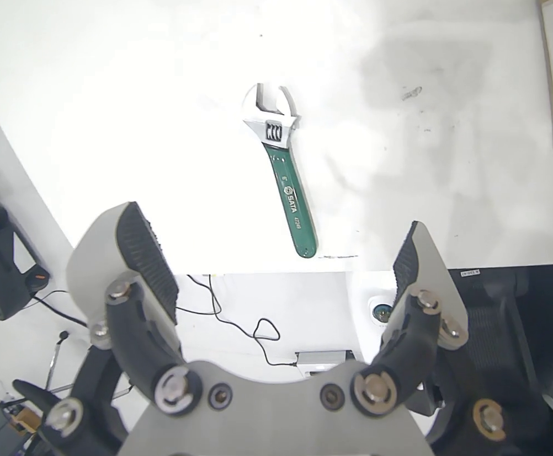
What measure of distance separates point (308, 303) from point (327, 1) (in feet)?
3.585

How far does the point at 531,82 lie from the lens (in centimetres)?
14.4

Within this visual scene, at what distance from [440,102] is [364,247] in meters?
0.128

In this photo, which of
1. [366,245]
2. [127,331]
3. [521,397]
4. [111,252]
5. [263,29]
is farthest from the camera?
[521,397]

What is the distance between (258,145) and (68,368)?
2891 mm

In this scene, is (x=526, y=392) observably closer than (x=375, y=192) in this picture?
No

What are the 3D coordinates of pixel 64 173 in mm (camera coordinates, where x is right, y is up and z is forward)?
(-244, 61, 292)

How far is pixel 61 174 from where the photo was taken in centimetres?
29.3

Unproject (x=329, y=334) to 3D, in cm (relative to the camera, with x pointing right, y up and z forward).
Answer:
(23.5, -47.7, 119.5)

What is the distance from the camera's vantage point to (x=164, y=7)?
0.582 ft

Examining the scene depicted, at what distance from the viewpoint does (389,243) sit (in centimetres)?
22.9

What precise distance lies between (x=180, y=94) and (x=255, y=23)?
8.2cm

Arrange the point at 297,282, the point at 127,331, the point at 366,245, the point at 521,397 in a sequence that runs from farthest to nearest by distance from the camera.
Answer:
the point at 297,282 > the point at 521,397 > the point at 366,245 > the point at 127,331

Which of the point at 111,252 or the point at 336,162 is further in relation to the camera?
the point at 336,162

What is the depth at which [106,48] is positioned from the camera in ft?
0.669

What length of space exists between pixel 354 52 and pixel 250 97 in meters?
0.079

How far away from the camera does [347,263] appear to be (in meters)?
0.252

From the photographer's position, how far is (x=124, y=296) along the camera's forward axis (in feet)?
0.280

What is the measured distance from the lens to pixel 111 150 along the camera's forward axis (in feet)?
0.841

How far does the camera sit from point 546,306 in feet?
1.786

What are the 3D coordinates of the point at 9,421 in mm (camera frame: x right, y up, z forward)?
(-3630, -2651, 3342)

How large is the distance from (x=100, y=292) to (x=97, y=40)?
0.228 meters

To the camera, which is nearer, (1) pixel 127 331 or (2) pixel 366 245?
(1) pixel 127 331
